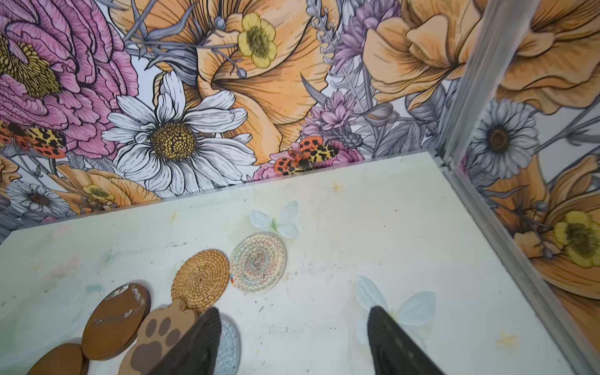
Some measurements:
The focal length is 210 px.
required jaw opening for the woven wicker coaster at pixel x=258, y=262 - 10.1 cm.
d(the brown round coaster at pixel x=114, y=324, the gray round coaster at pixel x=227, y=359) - 21.4 cm.
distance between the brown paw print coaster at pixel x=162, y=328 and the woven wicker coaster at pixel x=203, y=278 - 8.6 cm.
